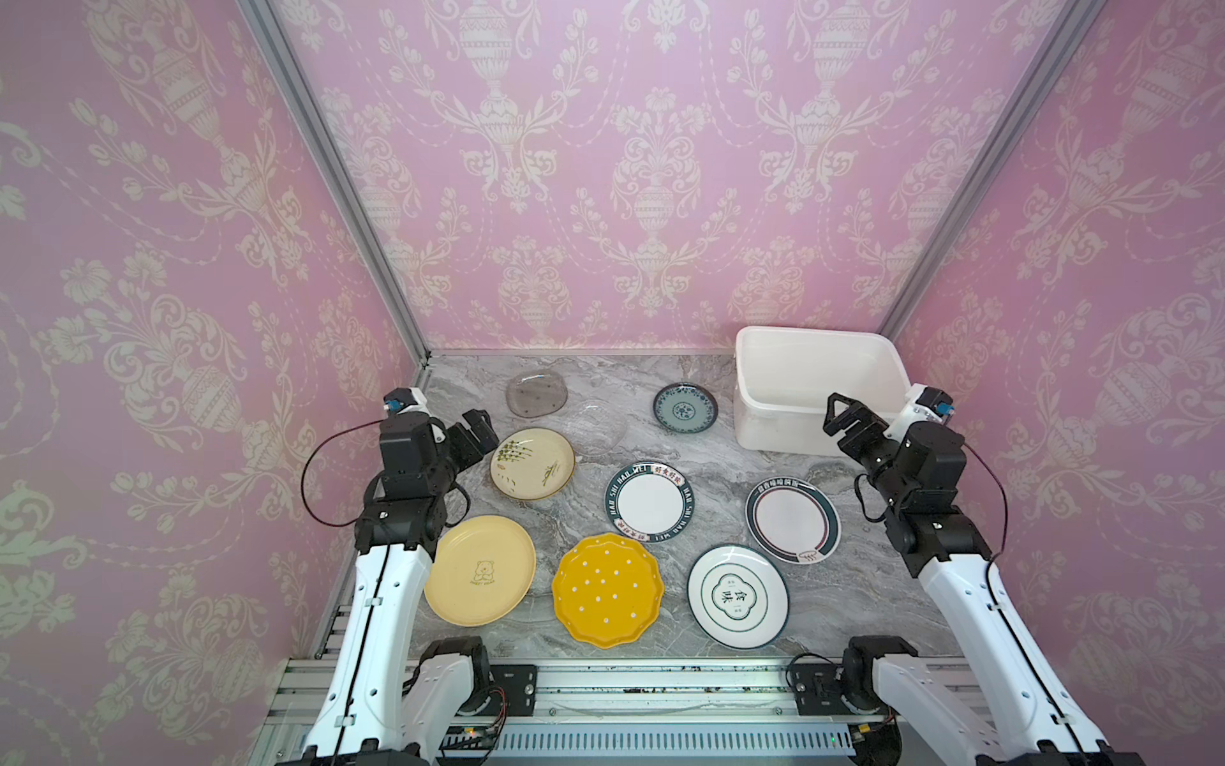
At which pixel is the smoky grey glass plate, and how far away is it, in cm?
(532, 394), 115.1 cm
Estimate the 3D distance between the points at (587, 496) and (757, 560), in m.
0.351
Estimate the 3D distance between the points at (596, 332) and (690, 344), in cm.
25.0
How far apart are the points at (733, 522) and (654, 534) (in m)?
0.162
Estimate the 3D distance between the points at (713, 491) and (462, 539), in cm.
50.8
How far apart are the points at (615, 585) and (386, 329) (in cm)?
78.9
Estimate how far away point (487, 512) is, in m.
0.952
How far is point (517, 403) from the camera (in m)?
1.127
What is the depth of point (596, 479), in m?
1.002
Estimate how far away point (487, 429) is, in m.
0.693
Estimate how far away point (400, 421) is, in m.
0.570
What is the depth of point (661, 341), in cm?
125.4
